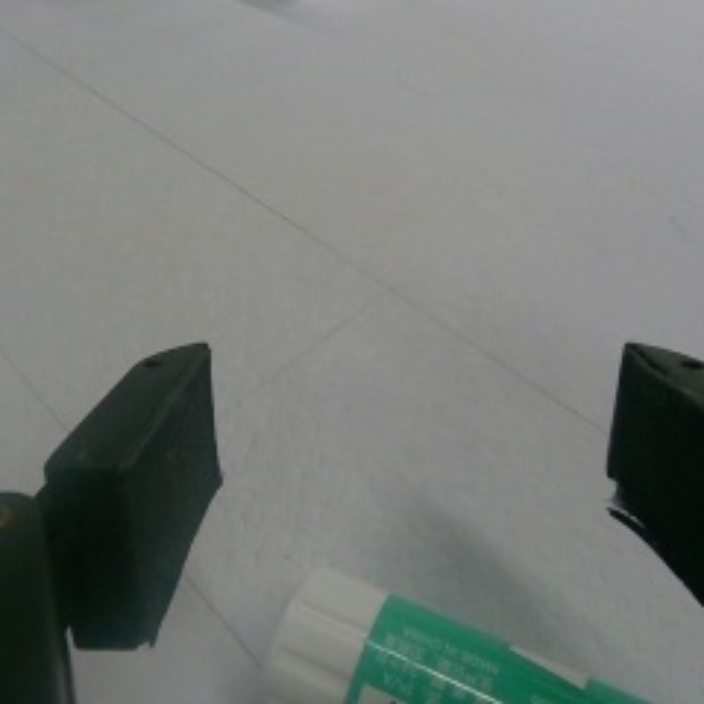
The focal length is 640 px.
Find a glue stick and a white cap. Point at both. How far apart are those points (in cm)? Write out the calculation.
Glue stick: at (365, 649), depth ~ 10.3 cm
White cap: at (332, 608), depth ~ 10.8 cm
Offset across the image ~ 0.7 cm
Depth offset = 10.8 - 10.3 = 0.5 cm
Distance = sqrt(offset across the image**2 + depth offset**2) = sqrt(0.7**2 + 0.5**2) = 0.9 cm
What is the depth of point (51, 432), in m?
0.16
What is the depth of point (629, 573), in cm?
13.8
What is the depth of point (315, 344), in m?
0.18
